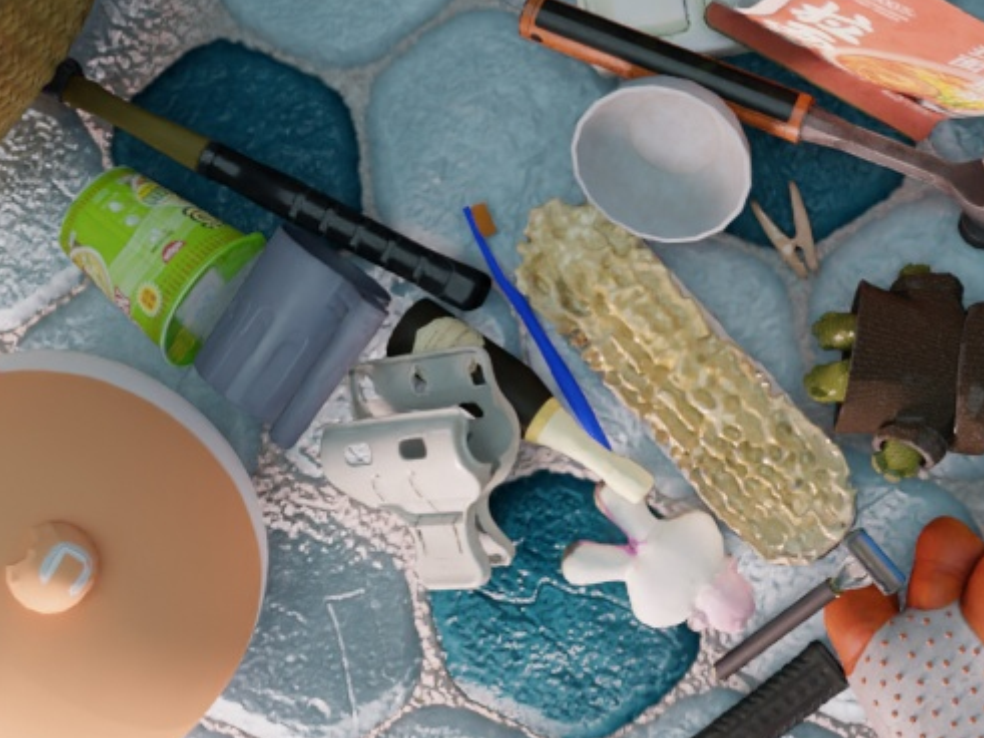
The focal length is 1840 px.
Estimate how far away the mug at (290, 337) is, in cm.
112.9
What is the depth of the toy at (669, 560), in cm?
112.4
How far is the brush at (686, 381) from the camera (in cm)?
111.5
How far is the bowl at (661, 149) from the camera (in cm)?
107.1
